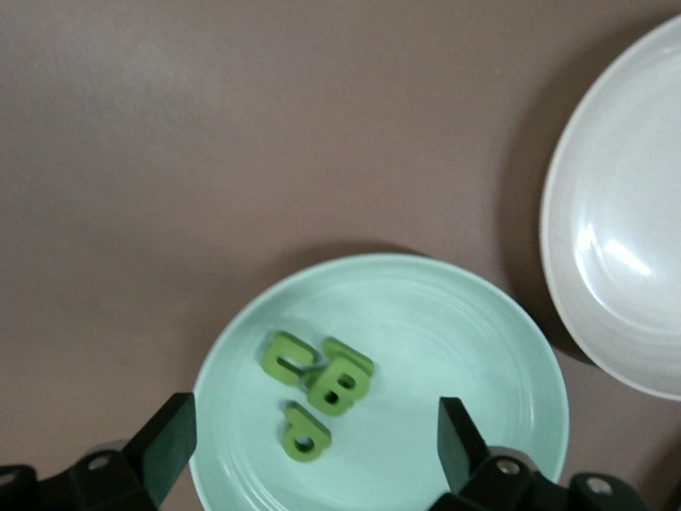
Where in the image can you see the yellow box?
Not in frame
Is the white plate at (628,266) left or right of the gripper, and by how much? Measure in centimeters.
16.6 centimeters to the right
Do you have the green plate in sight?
Yes
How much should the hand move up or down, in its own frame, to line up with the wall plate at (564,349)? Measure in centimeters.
Not in view
